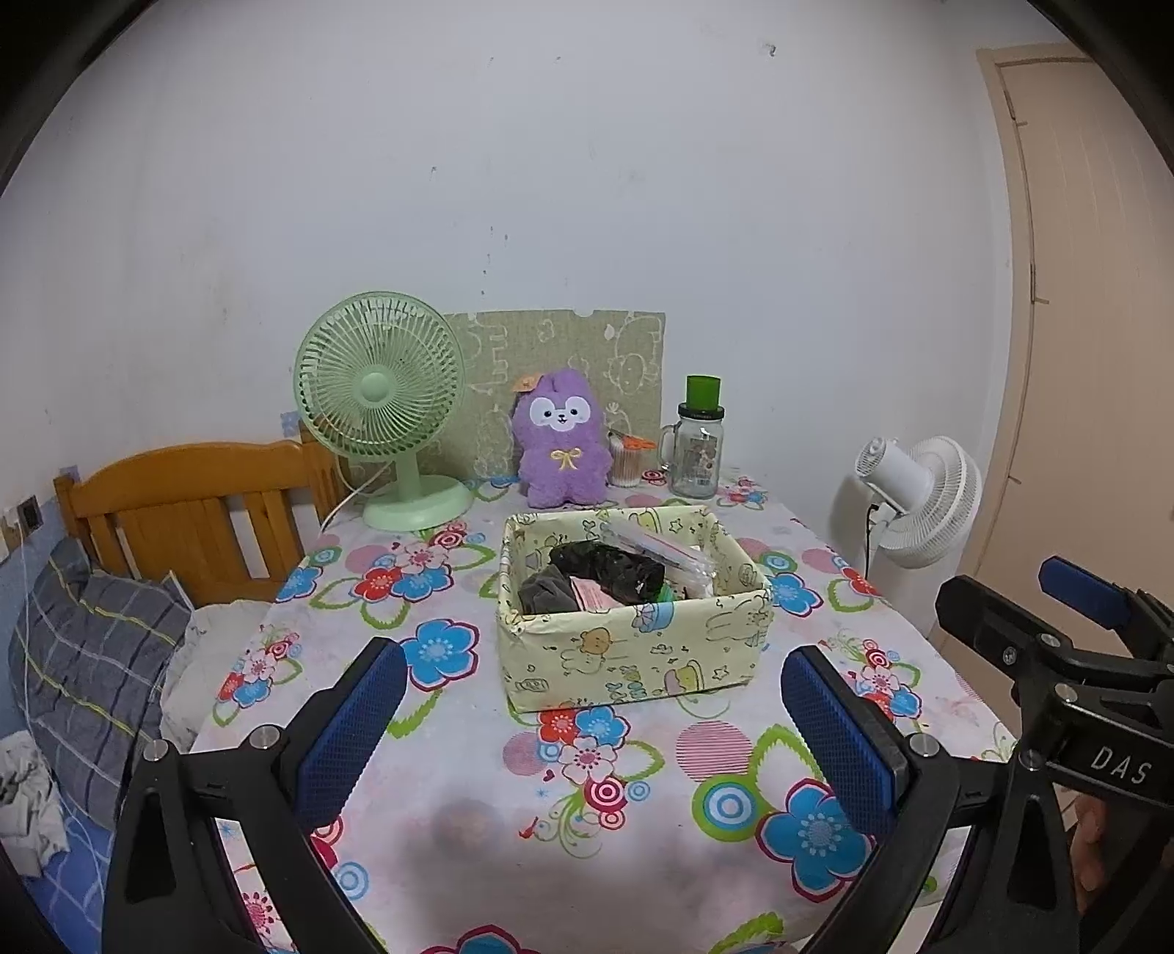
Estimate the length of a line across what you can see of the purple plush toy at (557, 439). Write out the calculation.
Physical size ≈ 13.0 cm
Edge pixels: (520, 445), (606, 433)
Size in pixels = √((606 - 520)² + (445 - 433)²) = 87 px
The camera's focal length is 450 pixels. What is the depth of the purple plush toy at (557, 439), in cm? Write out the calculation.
Depth = focal length · physical size / size in pixels = 450 · 13.0 / 87 = 67.2 cm
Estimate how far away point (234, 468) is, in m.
0.638
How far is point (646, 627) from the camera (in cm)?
29.4
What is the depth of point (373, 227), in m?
0.559
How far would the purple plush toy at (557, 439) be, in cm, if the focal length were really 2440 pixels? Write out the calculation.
Depth = focal length · physical size / size in pixels = 2440 · 13.0 / 87 = 364.6 cm
